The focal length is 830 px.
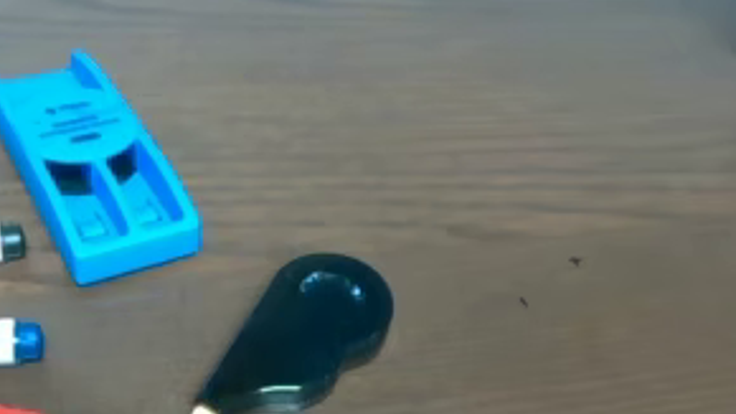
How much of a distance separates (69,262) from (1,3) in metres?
0.239

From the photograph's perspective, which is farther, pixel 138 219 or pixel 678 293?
pixel 678 293

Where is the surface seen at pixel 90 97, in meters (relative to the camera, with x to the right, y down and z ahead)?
(-0.122, -0.048, 0.352)

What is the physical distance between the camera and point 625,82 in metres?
0.492

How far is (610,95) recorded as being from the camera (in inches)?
18.87

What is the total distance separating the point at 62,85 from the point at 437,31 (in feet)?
0.770

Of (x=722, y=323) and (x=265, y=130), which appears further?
(x=265, y=130)

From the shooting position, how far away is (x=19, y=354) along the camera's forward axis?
0.264m

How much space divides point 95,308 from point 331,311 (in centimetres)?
8.8

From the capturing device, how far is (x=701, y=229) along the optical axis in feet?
1.293

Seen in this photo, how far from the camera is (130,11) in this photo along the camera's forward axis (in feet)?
1.569

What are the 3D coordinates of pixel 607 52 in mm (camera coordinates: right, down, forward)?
(137, -89, 518)

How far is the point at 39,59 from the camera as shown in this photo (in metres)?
0.423

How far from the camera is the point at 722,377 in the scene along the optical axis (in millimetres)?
323

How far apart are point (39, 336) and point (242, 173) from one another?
0.133 meters

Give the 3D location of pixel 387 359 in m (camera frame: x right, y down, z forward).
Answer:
(0.006, 0.056, 0.302)

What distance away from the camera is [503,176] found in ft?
1.323

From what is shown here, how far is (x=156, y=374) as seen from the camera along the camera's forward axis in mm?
277

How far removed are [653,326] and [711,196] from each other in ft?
0.342

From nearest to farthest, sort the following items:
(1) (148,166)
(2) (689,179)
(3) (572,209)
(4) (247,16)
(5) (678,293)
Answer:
(1) (148,166) < (5) (678,293) < (3) (572,209) < (2) (689,179) < (4) (247,16)

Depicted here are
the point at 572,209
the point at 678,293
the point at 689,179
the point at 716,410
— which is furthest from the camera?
the point at 689,179

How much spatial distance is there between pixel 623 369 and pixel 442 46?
240mm

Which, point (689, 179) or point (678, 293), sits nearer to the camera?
point (678, 293)
